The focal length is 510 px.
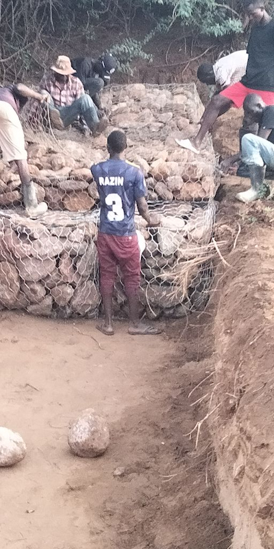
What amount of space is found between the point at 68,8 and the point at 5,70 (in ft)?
5.18

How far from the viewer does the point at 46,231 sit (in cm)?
455

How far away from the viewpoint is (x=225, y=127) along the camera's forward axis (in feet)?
25.0

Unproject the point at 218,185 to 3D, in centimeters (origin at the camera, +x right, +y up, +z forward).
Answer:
(82, 89, 514)

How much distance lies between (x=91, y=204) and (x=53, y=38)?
5656mm

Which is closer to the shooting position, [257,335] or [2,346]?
[257,335]

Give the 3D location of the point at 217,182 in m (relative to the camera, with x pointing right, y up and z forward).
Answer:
(0.81, 0.92, 5.16)

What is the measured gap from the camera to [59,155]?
4.99 metres

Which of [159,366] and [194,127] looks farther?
[194,127]

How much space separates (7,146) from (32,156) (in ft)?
1.53

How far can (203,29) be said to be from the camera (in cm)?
874

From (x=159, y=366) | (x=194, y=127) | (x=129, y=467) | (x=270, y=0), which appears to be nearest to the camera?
(x=129, y=467)

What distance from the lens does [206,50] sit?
29.9 ft

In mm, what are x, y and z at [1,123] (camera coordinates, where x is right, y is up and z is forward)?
(-1186, 1318, 4477)

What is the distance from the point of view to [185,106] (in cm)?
746

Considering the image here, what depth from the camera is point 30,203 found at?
4.63 meters

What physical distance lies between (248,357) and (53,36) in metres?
8.32

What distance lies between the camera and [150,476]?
2965 millimetres

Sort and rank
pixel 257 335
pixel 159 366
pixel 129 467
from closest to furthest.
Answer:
pixel 257 335
pixel 129 467
pixel 159 366

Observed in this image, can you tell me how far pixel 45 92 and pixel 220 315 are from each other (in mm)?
3428

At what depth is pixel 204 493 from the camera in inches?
107

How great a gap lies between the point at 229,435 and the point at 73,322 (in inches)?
103

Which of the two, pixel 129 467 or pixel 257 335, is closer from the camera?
pixel 257 335
